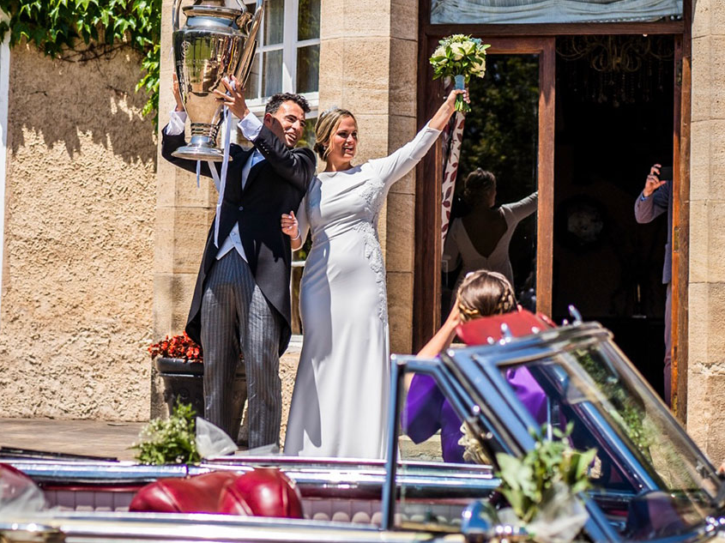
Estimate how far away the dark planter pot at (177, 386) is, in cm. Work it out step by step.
Edges: (171, 357), (171, 414)
Actual size ≈ 32.5 cm
Size in pixels = 414 - 357 = 57 px
Focal length ≈ 2370 px
Depth = focal length · actual size / size in pixels = 2370 · 32.5 / 57 = 1351.3 cm
